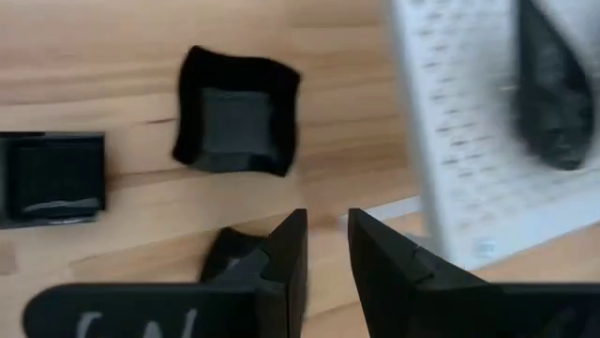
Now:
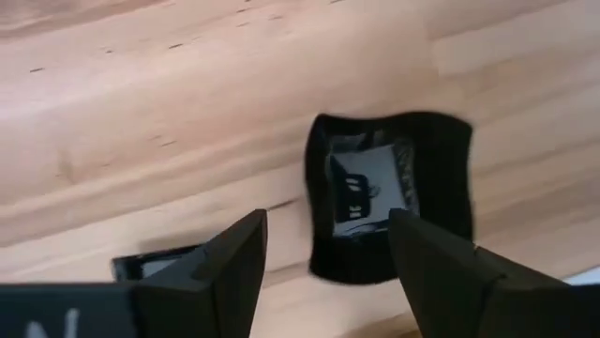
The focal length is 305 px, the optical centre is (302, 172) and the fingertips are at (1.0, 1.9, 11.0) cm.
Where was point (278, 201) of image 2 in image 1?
[156, 118]
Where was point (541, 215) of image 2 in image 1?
[351, 161]
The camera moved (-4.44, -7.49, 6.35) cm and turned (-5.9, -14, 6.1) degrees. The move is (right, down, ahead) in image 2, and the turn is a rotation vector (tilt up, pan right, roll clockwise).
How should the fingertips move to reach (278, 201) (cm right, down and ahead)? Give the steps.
Match in image 1: (156, 118)
Lens distortion: small
Corrected for the turn = (156, 118) rotated by (5.9, 14, -6.1) degrees = (231, 102)
Shift in y = 102 - 201 = -99 px
Pixels from centre = 102 - 172 = -70 px
Depth = (focal length × move down - pixels from centre × move ahead) / shift = (305 × (-7.49) - (-70) × 6.35) / (-99) = (-2284.45 - (-444.5)) / (-99) = -1839.95 / (-99) = 18.6 cm
Right of the camera = (x - centre x) × depth / focal length = (278 - 302) × 18.6 / 305 = -1.5 cm
Down from the camera = (y - centre y) × depth / focal length = (201 - 172) × 18.6 / 305 = 1.8 cm
Offset = (right, down, depth) - fingertips = (-1.5, 1.8, 18.6) - (1.0, 1.9, 11.0) = (-2.5, -0.1, 7.6) cm
Is that point where the fingertips would close? no
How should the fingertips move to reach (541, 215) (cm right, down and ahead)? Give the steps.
Match in image 1: (351, 161)
Lens distortion: small
Corrected for the turn = (351, 161) rotated by (5.9, 14, -6.1) degrees = (430, 117)
Shift in x = 430 - 541 = -111 px
Pixels from centre = 430 - 302 = 128 px
Depth = (focal length × move right - pixels from centre × move ahead) / shift = (305 × (-4.44) - 128 × 6.35) / (-111) = (-1354.2 - 812.8) / (-111) = -2167 / (-111) = 19.5 cm
Right of the camera ≈ 15.5 cm
Down from the camera ≈ 2.8 cm
Offset = (right, down, depth) - fingertips = (15.5, 2.8, 19.5) - (1.0, 1.9, 11.0) = (14.5, 0.9, 8.5) cm
Is that point where the fingertips would close? no
